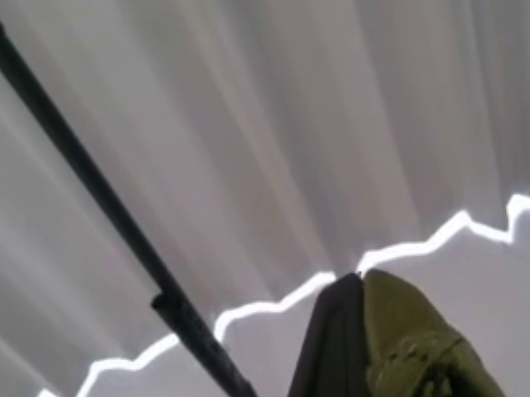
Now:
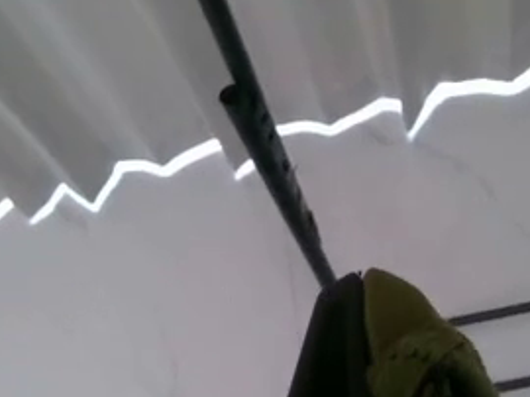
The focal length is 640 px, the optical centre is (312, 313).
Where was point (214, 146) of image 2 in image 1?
[174, 339]
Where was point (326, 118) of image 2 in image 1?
[273, 298]
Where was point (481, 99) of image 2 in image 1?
[405, 260]
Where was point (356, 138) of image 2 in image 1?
[302, 310]
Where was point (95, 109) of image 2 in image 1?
[67, 319]
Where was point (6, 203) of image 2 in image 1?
out of view
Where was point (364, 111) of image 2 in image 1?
[305, 286]
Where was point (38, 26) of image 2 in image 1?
[12, 260]
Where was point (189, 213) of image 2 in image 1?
out of view
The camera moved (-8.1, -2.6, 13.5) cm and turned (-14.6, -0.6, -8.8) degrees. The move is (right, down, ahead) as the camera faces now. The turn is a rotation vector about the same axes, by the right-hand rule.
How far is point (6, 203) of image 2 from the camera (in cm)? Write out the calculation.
Match in image 1: out of view, so can't triangulate
Estimated depth ≈ 161.2 cm
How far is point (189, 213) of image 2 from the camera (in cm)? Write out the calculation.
Match in image 1: out of view, so can't triangulate
Estimated depth ≈ 150.3 cm
